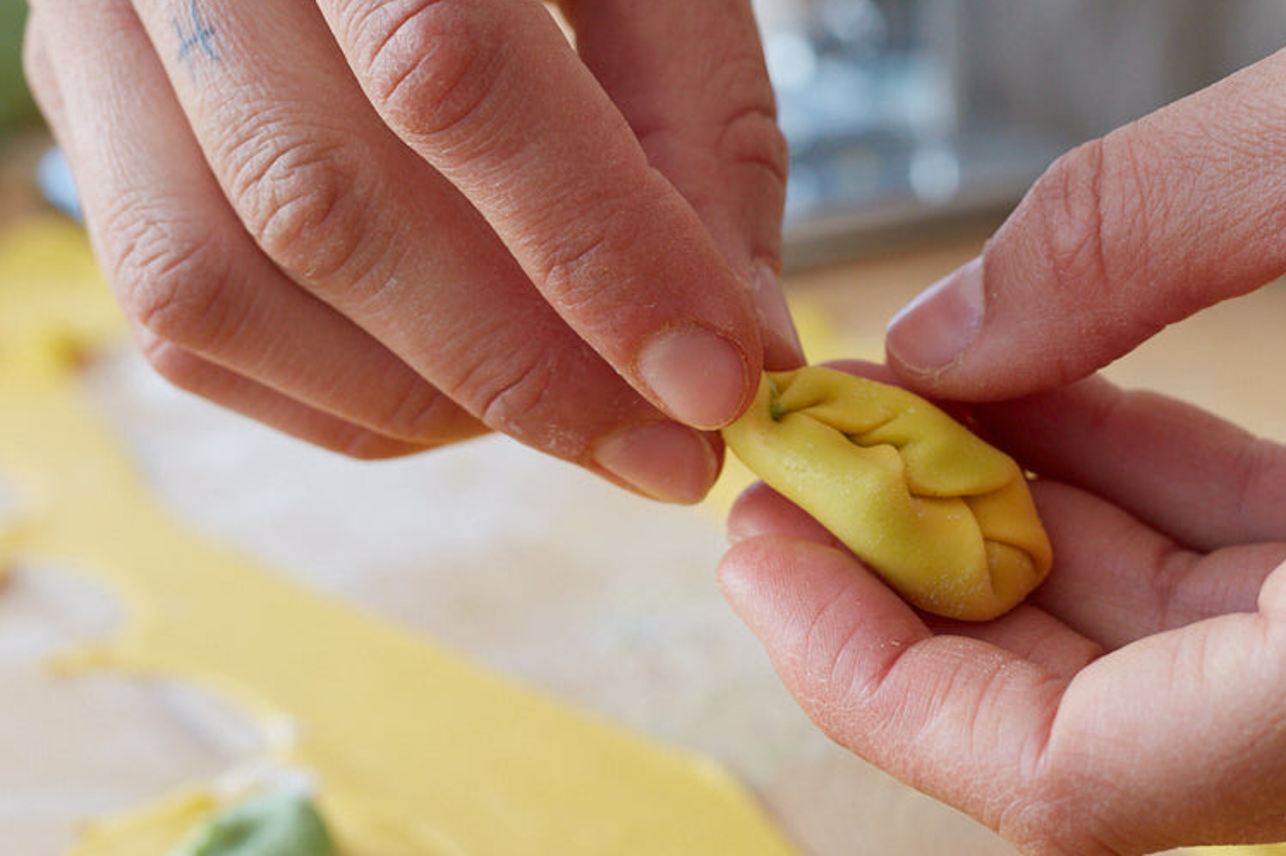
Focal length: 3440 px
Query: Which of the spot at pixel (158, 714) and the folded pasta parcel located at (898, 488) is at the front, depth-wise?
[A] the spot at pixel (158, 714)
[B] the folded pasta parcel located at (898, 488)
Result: [B]
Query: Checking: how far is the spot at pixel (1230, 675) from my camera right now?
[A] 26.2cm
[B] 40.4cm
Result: [B]
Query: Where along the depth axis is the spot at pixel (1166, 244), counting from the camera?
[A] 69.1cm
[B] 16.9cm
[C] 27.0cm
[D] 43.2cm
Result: [D]
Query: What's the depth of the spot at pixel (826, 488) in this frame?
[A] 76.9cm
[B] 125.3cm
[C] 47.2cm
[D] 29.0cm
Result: [C]
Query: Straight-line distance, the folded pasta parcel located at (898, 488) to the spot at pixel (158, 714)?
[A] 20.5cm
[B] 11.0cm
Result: [A]
